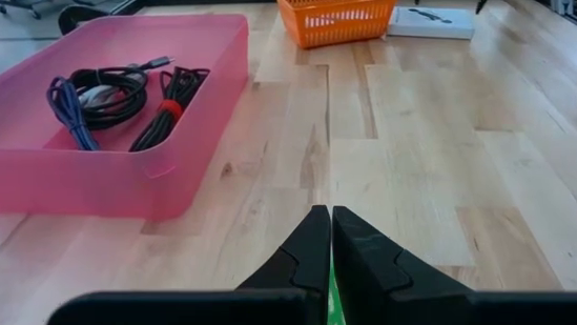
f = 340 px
- If you measured straight from point (234, 304) to point (369, 244) with a ruler, what would you get? A rough figure will do.
- Looks like 5 cm.
- How far does point (396, 272) lie from the point of view of this shot? A rough figure will do.
- Point (396, 272) sits about 6 cm away.
- How far do you reckon point (396, 272) is from point (190, 261)? A rough figure will do.
- I get 12 cm.
- What's the camera depth reading for point (207, 307)? A rough figure will do.
- 3 cm from the camera.
